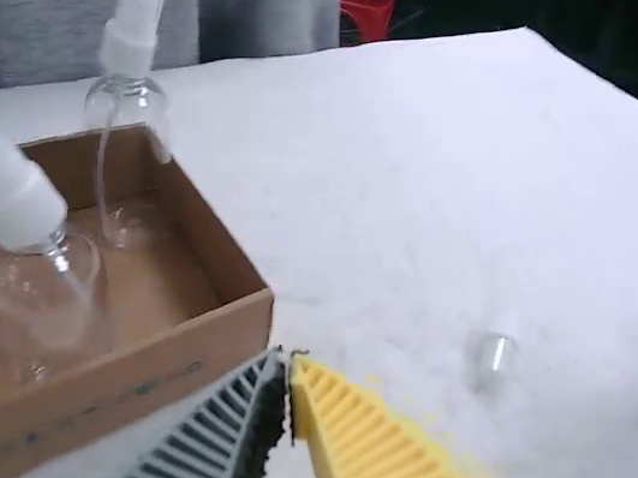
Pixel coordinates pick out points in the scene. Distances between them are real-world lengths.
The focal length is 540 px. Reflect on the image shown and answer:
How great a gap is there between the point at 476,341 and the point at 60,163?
0.296m

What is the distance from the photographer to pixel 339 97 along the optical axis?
542mm

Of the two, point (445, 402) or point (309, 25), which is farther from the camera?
point (309, 25)

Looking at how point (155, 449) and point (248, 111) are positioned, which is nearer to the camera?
point (155, 449)

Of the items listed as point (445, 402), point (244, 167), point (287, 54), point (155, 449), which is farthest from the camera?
point (287, 54)

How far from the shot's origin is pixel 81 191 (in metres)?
0.384

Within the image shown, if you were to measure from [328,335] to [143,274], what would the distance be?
5.10 inches

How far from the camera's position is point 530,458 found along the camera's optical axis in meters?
0.292

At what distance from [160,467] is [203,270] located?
11.09 inches

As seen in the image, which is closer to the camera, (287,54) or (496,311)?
(496,311)

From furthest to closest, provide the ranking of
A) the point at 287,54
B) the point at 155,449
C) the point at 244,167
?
the point at 287,54, the point at 244,167, the point at 155,449

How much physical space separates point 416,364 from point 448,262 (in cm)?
9.9

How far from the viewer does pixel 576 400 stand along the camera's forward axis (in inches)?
12.69

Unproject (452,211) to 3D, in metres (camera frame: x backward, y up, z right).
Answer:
(-0.443, 0.022, 0.109)

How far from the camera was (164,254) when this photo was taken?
37.4 centimetres

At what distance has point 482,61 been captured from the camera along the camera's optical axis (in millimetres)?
658

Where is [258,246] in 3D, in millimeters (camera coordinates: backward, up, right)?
(-381, -6, -42)

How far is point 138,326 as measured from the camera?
329 mm

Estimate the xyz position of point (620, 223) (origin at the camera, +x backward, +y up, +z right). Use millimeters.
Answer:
(-466, 13, 260)

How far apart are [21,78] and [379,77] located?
13.53 inches

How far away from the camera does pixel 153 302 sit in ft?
1.128

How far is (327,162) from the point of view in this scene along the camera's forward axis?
463mm

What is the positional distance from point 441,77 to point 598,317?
1.115ft
